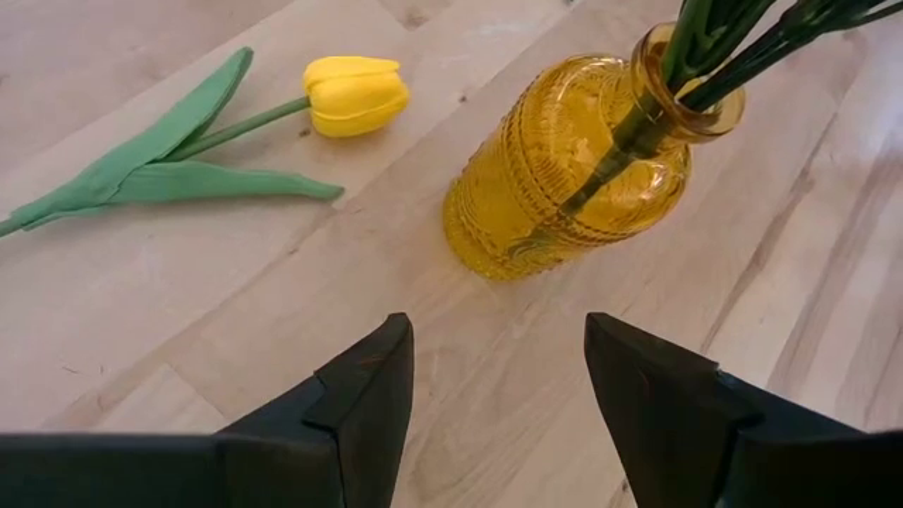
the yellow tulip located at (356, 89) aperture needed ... 4 centimetres
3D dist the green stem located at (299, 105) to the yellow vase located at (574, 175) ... 12 centimetres
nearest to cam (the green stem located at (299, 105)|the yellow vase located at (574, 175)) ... the yellow vase
